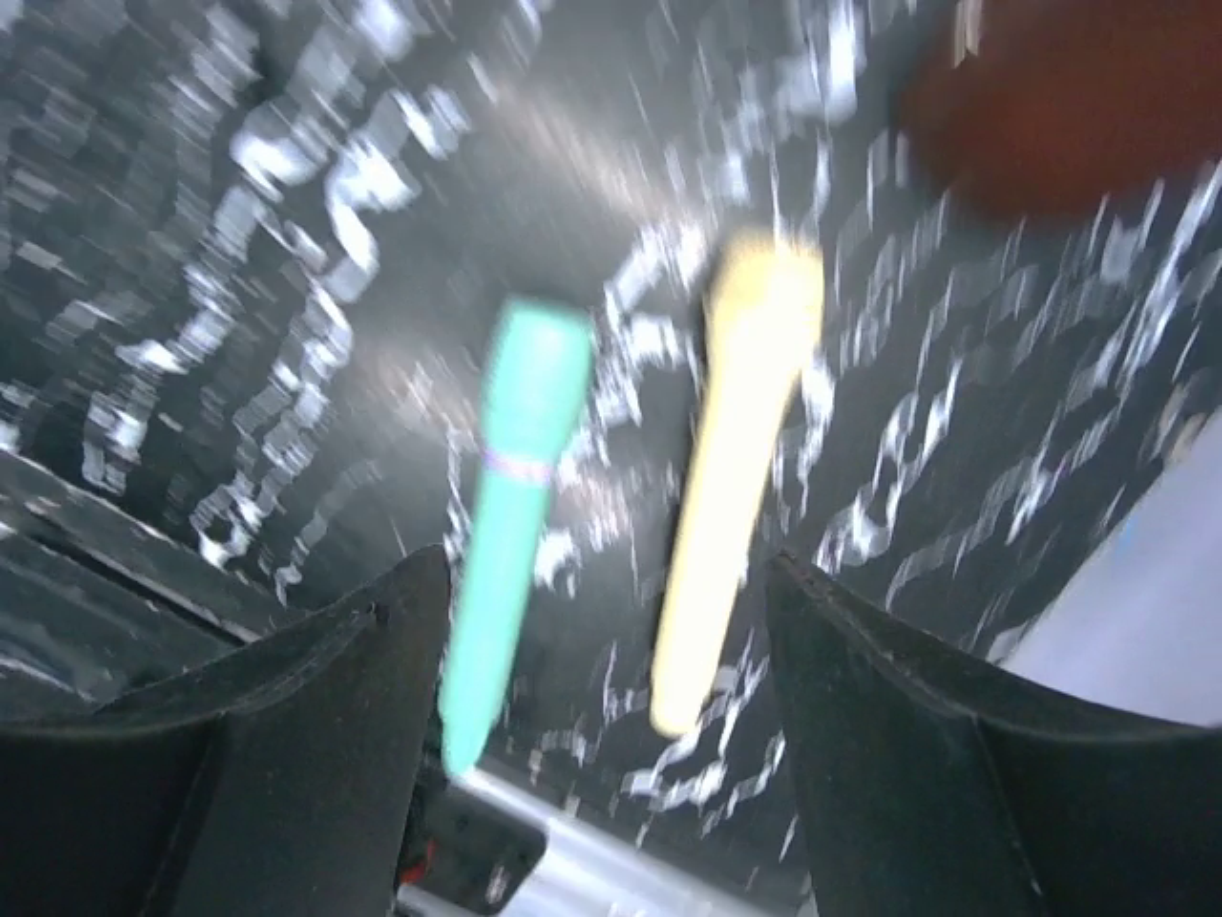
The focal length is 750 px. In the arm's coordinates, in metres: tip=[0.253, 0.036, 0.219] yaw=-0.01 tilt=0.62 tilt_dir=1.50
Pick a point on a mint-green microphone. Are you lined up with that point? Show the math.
Mint-green microphone: at (541, 363)
Spot straight below the gripper: (588, 401)
Gap right in the picture ≈ -0.019 m
Gap up in the picture ≈ 0.022 m
Picture right, in the arm's axes = (cos(yaw), sin(yaw)) = (cos(-0.01), sin(-0.01)) = (1.000, -0.010)
Picture up, in the arm's axes = (-sin(yaw), cos(yaw)) = (0.010, 1.000)
Move = gap right · picture right + gap up · picture up = -0.019 · (1.000, -0.010) + 0.022 · (0.010, 1.000) = (-0.019, 0.022) m
New position = tip + move = (0.253, 0.036) + (-0.019, 0.022) = (0.234, 0.058) m
Distance to move = √((-0.019)² + 0.022²) = 0.029 m
Lined up (within 0.02 m)? 0.029 ≥ 0.02, so no
